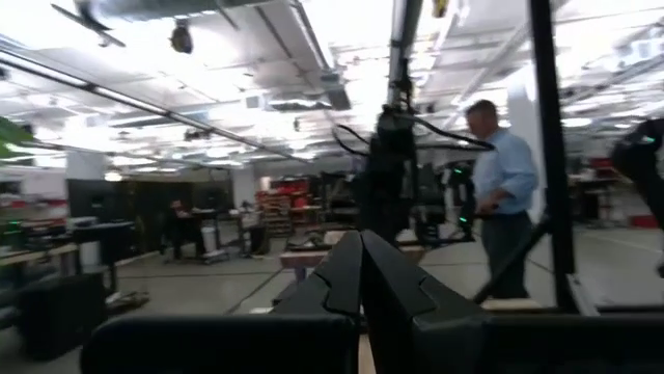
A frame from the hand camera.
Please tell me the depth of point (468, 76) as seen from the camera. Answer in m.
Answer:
4.79 meters
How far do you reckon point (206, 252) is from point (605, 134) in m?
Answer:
6.67 meters
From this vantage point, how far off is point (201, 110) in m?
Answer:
5.40 meters
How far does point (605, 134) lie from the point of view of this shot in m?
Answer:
5.26 meters
